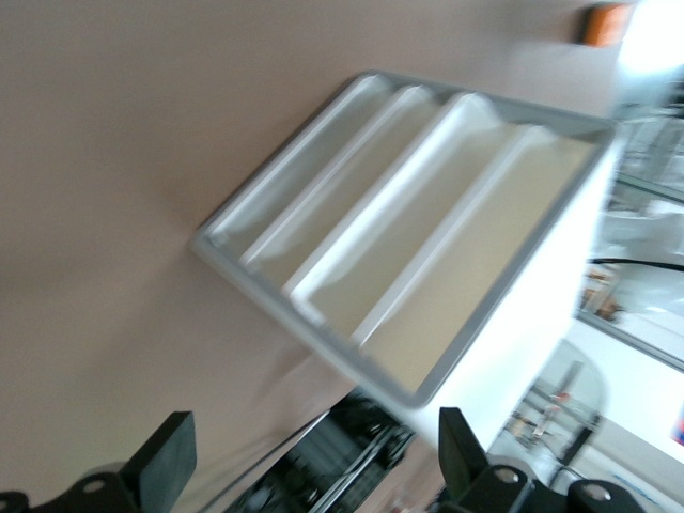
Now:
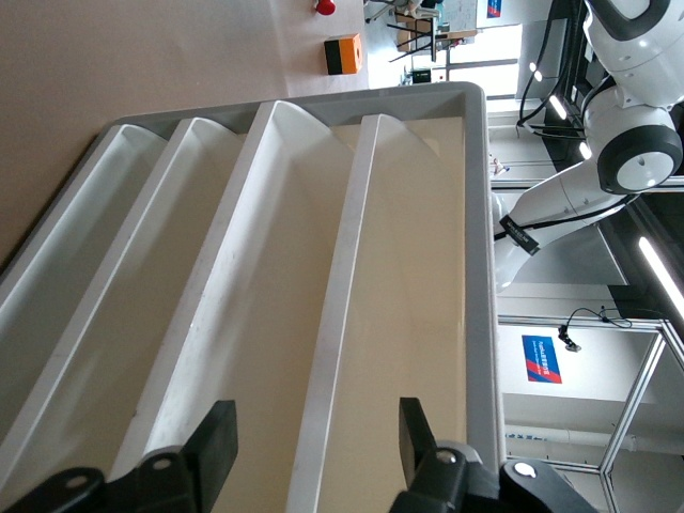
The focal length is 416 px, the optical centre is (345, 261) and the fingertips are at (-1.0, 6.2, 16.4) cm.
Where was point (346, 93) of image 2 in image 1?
[522, 102]
